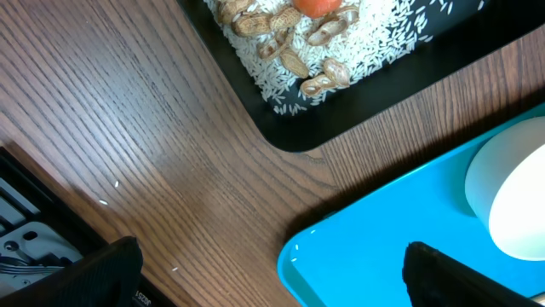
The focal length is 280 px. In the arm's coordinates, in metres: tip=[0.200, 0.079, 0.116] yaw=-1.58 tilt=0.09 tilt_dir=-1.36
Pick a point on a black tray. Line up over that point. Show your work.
Black tray: at (470, 33)
Spot straight below the gripper: (257, 130)
Gap right in the picture ≈ 0.135 m
Gap up in the picture ≈ 0.068 m
Picture right, in the arm's axes = (cos(yaw), sin(yaw)) = (cos(-1.58), sin(-1.58)) = (-0.009, -1.000)
Picture up, in the arm's axes = (-sin(yaw), cos(yaw)) = (1.000, -0.009)
Move = gap right × picture right + gap up × picture up = 0.135 × (-0.009, -1.000) + 0.068 × (1.000, -0.009) = (0.067, -0.136) m
Target = tip + move = (0.200, 0.079) + (0.067, -0.136) = (0.267, -0.057) m
Distance to move = √(0.067² + (-0.136)²) = 0.152 m
Already lined up (within 0.02 m)? 0.152 ≥ 0.02, so no
